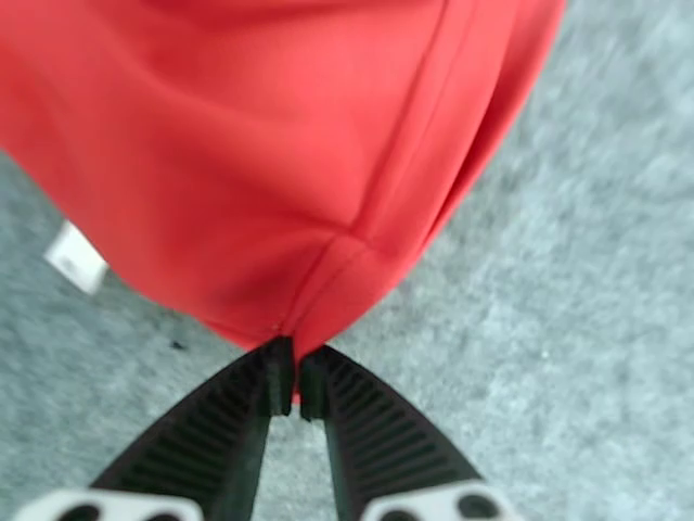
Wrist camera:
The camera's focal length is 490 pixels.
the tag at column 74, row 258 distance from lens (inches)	5
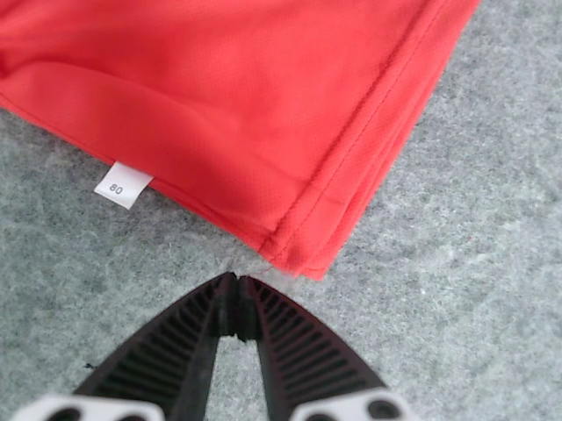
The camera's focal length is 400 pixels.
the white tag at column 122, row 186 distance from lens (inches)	6
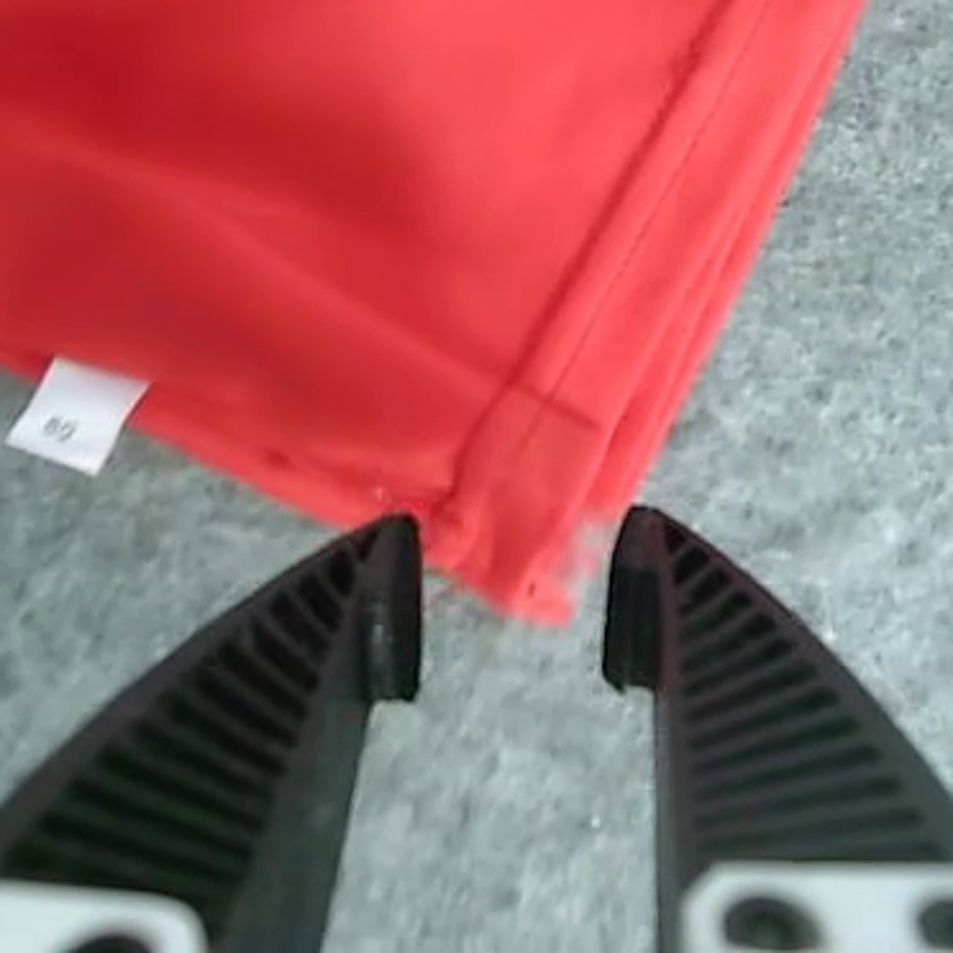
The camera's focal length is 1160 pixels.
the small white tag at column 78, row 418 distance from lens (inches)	7
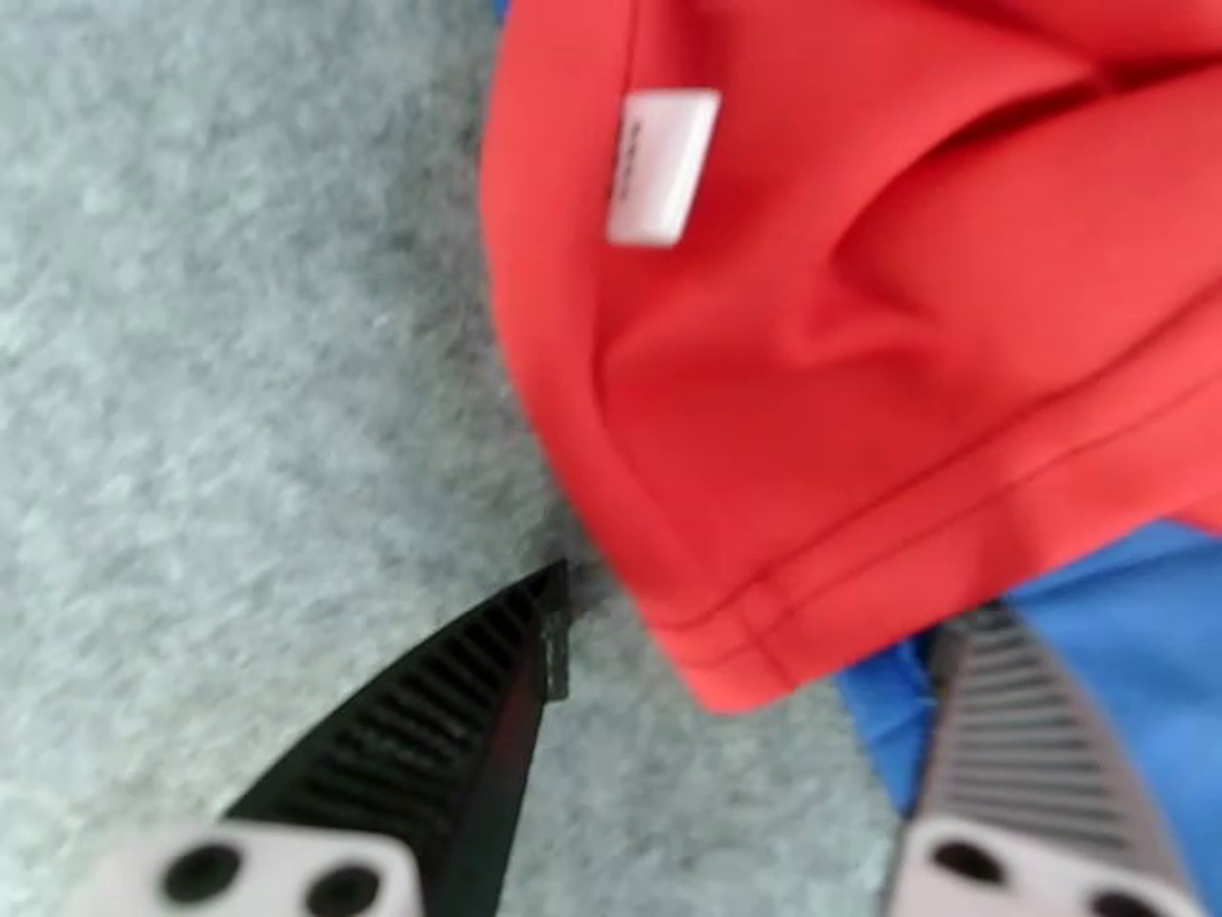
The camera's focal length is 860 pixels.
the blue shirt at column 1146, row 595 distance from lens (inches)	4
